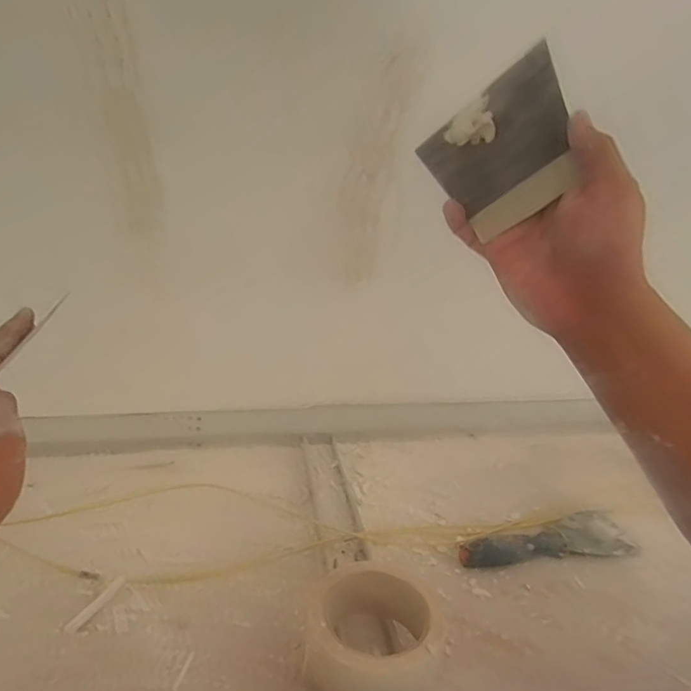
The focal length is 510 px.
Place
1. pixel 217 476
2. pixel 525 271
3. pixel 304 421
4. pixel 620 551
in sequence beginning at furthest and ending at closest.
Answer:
pixel 304 421
pixel 217 476
pixel 620 551
pixel 525 271

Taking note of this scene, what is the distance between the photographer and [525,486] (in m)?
0.70

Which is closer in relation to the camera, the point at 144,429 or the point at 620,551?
the point at 620,551

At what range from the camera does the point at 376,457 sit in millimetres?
752

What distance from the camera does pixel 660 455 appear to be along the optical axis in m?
0.32

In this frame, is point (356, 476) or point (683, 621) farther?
point (356, 476)

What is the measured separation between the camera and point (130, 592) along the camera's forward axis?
0.47 metres

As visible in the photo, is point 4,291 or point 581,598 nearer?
point 581,598

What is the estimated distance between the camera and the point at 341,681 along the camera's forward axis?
0.35 meters

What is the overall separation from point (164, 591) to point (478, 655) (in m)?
0.30

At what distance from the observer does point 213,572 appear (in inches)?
20.06

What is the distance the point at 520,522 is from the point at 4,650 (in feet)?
1.80

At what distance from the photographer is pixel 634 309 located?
32.8cm

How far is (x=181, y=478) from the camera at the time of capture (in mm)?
657

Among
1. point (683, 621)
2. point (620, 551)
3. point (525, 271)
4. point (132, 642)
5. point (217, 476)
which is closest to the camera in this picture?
point (525, 271)

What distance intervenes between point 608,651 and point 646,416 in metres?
0.27

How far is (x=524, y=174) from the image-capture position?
15.46 inches

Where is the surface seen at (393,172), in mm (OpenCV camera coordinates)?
(54, -200, 613)

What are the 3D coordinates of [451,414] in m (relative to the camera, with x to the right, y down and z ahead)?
(0.165, 0.112, 0.810)

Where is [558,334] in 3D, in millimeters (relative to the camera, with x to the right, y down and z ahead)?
(144, -6, 360)

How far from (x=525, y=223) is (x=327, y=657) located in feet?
1.15

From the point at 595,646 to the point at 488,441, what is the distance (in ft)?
1.21

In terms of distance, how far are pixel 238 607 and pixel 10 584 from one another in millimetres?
215
